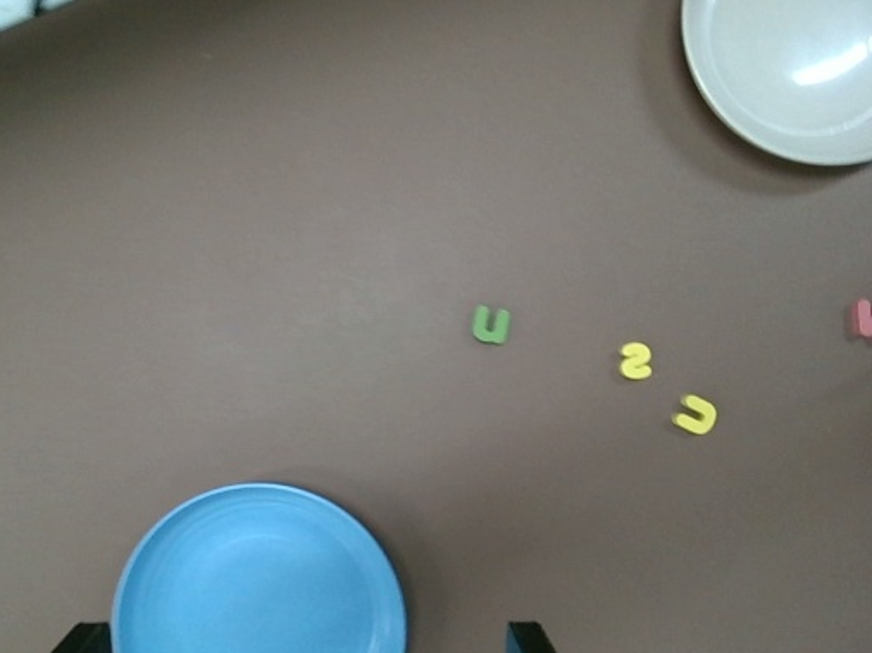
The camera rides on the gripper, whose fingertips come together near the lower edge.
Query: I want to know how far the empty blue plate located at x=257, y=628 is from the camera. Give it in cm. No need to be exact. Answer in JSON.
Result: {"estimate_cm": 47}
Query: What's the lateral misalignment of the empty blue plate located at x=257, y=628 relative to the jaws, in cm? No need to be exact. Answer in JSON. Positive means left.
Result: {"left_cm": 6}
